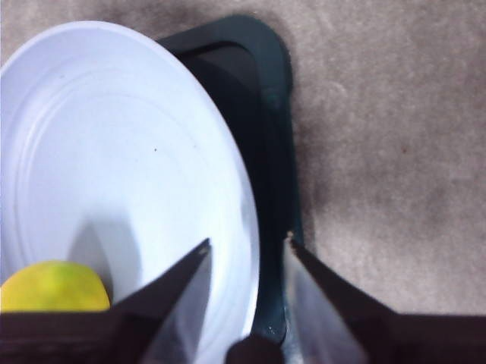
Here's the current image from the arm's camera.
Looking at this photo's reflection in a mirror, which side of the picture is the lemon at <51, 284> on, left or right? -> Right
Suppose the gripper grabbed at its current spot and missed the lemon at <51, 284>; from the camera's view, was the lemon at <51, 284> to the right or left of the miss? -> Left
